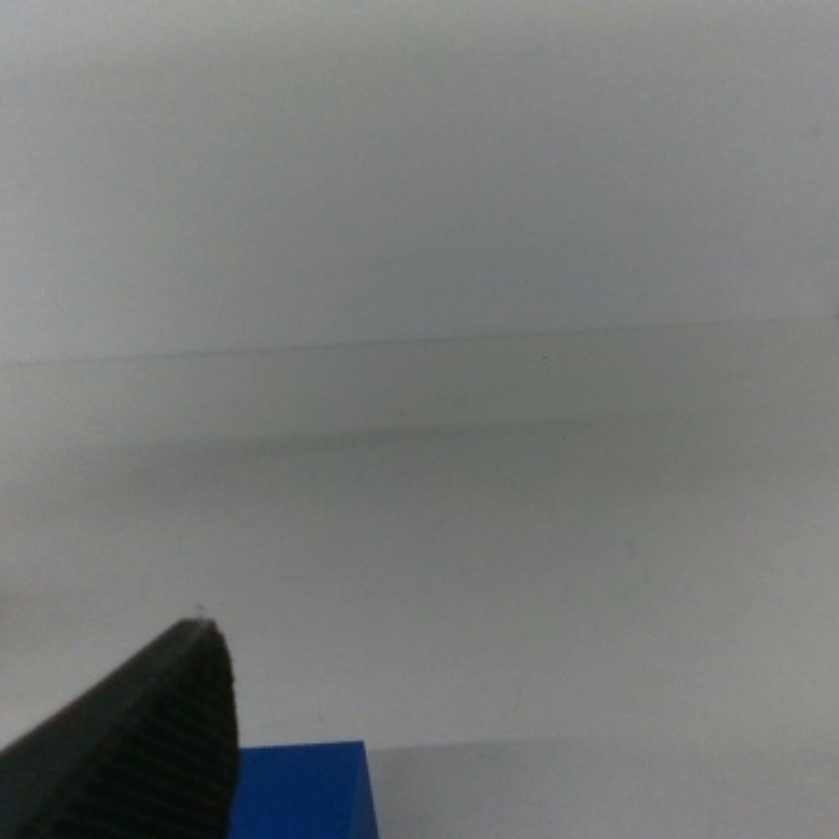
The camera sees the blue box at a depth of 274 mm.
